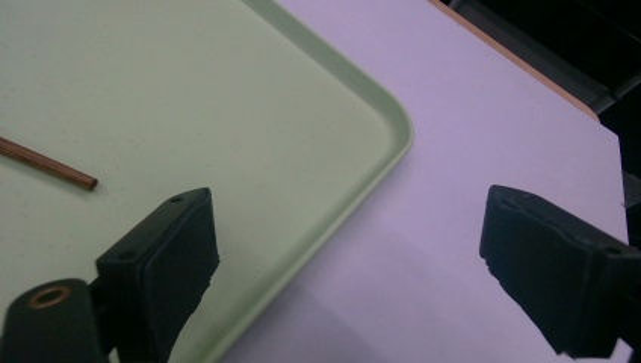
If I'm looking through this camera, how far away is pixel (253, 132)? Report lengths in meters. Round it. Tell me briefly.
Approximately 0.16 m.
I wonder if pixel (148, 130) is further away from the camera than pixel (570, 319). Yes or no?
yes
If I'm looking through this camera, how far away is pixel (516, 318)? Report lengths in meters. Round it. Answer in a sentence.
It's about 0.16 m away.
